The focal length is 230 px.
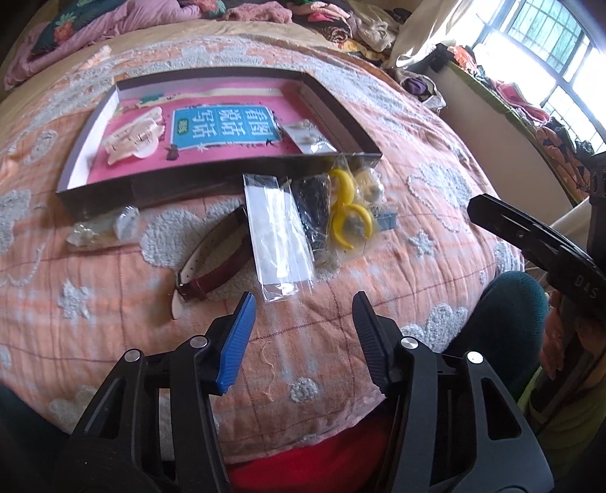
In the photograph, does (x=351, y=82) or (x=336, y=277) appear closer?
(x=336, y=277)

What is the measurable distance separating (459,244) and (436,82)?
1889 millimetres

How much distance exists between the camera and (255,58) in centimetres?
41.0

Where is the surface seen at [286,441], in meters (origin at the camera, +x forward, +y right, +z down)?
(0.139, -0.013, 0.163)

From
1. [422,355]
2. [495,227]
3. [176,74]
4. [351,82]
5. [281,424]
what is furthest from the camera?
[351,82]

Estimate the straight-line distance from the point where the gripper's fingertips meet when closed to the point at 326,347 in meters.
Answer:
0.05

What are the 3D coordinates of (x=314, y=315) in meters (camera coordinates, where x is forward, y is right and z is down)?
(0.161, 0.009, 0.053)

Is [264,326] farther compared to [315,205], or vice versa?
[315,205]

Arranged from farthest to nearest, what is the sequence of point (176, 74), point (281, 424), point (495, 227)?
point (176, 74)
point (281, 424)
point (495, 227)

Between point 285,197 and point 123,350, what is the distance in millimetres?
158

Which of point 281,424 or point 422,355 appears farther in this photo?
point 281,424

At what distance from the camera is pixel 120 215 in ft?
0.41

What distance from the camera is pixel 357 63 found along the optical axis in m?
0.58

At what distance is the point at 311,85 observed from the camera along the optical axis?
11.88 inches

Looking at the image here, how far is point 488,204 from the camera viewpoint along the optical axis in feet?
0.37

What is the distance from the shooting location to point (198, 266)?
14.9 centimetres

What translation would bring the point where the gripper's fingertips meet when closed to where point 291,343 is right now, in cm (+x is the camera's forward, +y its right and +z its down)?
(1.8, -0.7, 3.4)

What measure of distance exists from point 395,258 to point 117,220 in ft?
0.76

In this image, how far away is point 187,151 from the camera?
195 millimetres

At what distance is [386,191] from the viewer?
251 mm

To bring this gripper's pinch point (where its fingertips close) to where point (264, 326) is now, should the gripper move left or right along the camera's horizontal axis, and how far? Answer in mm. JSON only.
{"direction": "left", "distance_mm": 25}

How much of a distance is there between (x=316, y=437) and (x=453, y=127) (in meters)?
1.93

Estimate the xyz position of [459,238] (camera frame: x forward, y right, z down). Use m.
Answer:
(0.258, 0.208, -0.005)

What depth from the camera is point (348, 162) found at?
0.674ft

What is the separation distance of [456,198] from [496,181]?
1.41 metres

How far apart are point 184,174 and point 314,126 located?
168 mm

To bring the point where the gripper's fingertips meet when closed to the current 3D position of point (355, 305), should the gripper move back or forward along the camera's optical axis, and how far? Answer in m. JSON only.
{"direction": "back", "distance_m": 0.020}
